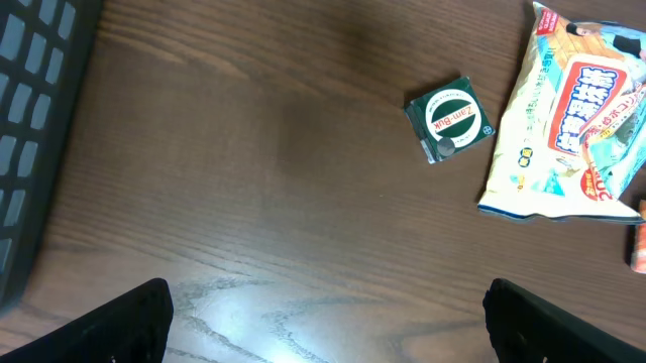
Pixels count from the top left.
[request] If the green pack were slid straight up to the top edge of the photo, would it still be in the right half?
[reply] Yes.
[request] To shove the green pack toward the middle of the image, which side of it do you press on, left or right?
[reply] Right.
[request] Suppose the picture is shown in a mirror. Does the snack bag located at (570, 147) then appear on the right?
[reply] No.
